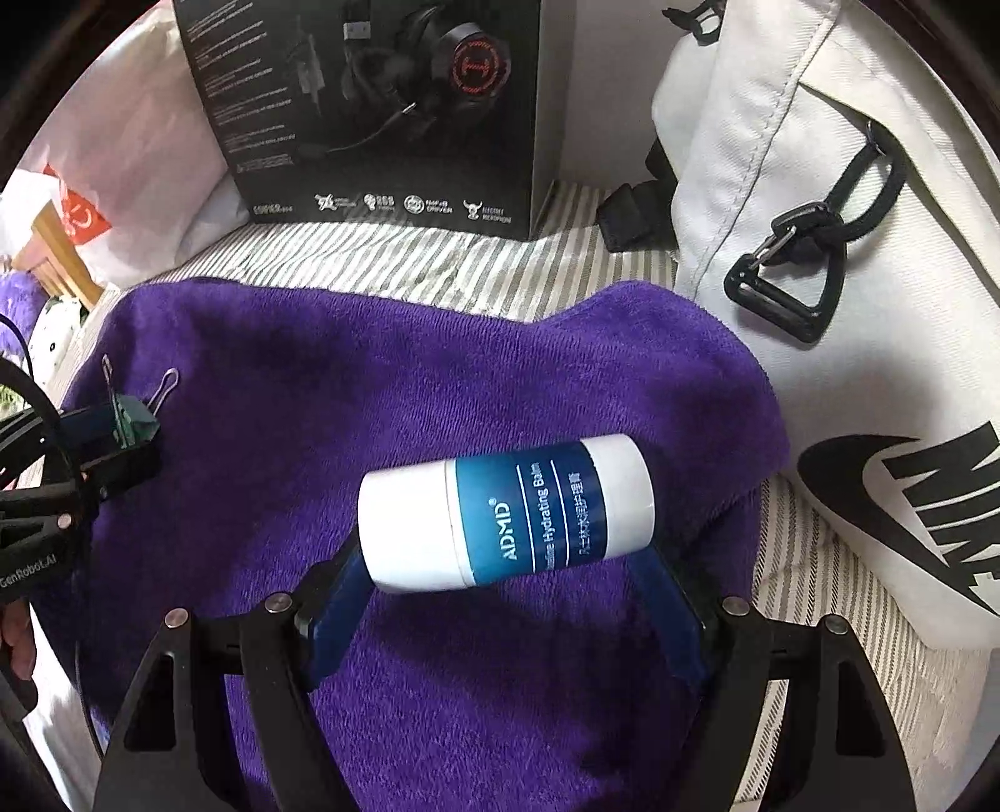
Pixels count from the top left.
Am I right that the blue label is wider than 80mm?
Options: No | Yes
No
